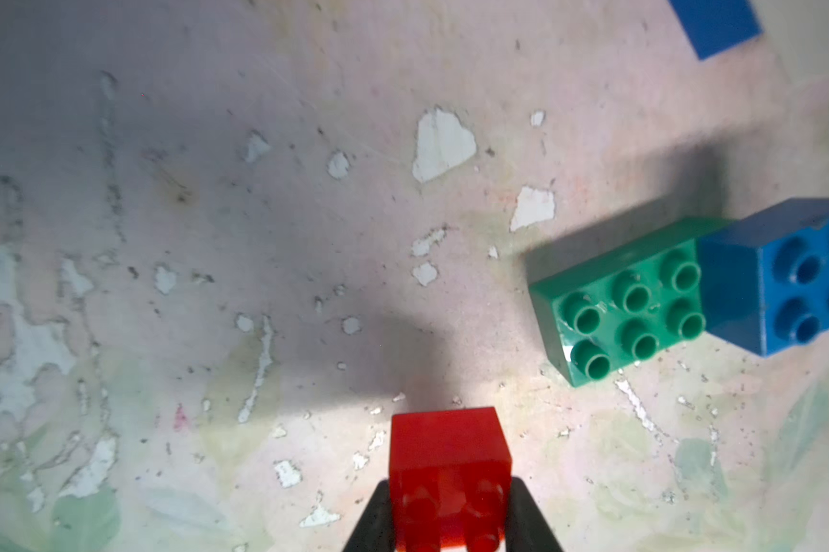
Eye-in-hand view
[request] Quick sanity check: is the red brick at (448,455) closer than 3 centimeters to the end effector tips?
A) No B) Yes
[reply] B) Yes
